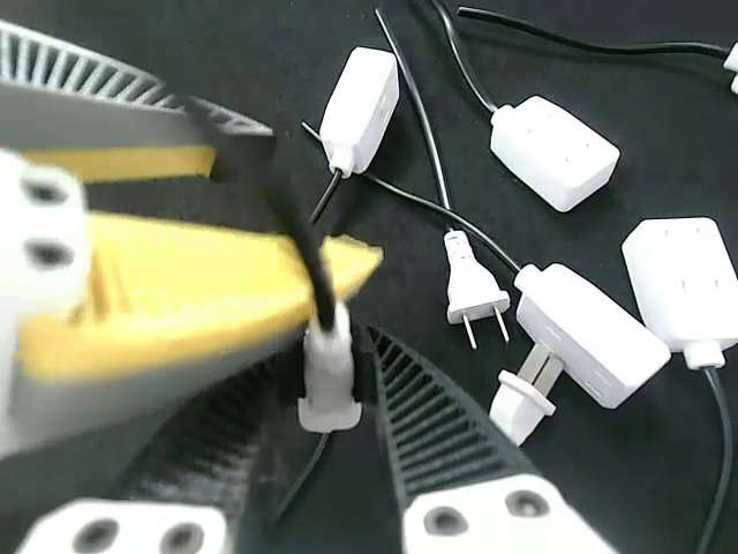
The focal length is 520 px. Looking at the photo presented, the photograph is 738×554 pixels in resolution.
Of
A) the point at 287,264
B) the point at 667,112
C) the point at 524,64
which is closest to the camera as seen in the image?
the point at 287,264

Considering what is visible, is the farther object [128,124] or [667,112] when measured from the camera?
[667,112]

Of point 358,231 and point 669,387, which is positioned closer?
point 669,387

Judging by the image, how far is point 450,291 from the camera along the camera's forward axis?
0.676ft

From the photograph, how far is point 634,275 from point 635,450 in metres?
0.066

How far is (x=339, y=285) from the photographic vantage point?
10.3 cm

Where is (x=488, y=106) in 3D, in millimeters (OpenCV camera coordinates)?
(60, -76, 247)

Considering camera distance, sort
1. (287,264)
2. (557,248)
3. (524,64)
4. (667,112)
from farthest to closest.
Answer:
(524,64), (667,112), (557,248), (287,264)

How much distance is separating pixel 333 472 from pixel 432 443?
11.1cm

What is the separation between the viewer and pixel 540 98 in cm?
23.3

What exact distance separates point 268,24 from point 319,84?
57 mm

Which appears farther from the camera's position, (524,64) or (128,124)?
(524,64)

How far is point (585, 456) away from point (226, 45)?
0.267m

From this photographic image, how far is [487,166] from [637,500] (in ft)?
0.474

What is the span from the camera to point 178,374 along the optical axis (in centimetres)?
7.4

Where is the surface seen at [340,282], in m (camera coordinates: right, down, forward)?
(-0.004, 0.003, 0.104)

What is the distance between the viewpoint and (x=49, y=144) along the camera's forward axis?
0.104 metres

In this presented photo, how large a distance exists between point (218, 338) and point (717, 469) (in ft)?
0.605

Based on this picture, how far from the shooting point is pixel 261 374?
0.359 feet

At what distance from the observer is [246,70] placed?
28.2 cm

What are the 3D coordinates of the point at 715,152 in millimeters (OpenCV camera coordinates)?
(156, -51, 232)

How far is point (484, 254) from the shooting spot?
22.2 cm

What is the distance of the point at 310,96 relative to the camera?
0.885ft
